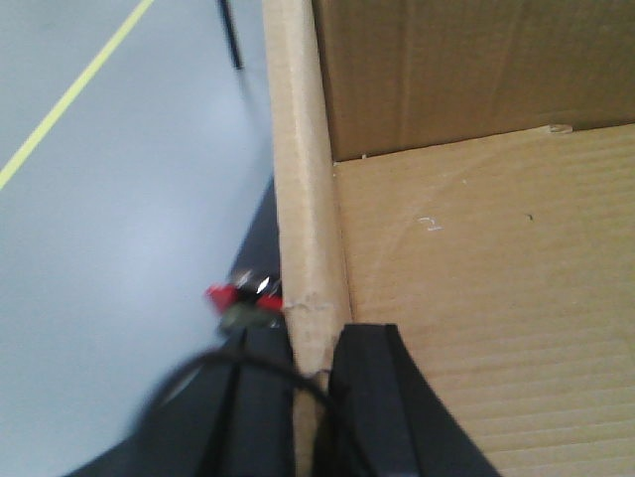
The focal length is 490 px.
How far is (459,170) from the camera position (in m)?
0.328

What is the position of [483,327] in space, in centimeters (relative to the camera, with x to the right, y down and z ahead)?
(9.9, 6.1, 27.3)

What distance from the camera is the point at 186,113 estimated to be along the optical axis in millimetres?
1923

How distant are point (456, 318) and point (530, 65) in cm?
14.7

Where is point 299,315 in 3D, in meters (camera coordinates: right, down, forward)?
(-0.001, 0.022, 0.108)

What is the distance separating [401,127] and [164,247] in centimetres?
134.0

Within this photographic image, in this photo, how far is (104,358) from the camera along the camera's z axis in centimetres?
135.4

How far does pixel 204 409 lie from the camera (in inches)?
2.96

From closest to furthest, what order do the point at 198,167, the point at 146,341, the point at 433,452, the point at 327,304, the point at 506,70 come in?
the point at 433,452 < the point at 327,304 < the point at 506,70 < the point at 146,341 < the point at 198,167

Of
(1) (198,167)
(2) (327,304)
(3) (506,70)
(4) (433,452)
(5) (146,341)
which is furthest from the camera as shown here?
(1) (198,167)

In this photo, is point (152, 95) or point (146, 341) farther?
point (152, 95)

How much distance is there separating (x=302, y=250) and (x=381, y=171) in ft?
0.811

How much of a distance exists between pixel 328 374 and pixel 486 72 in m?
0.235

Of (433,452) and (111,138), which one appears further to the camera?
(111,138)

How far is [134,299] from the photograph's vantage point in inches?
57.15

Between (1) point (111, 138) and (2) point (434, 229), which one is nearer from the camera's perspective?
(2) point (434, 229)

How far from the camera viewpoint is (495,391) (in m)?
0.260

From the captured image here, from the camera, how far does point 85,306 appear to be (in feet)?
4.761

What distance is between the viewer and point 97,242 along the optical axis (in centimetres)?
158.3

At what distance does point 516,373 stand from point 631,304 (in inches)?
3.44

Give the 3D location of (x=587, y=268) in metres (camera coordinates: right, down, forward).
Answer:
(0.168, 0.031, 0.294)

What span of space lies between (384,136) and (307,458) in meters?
0.259

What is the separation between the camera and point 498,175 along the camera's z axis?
0.322 m
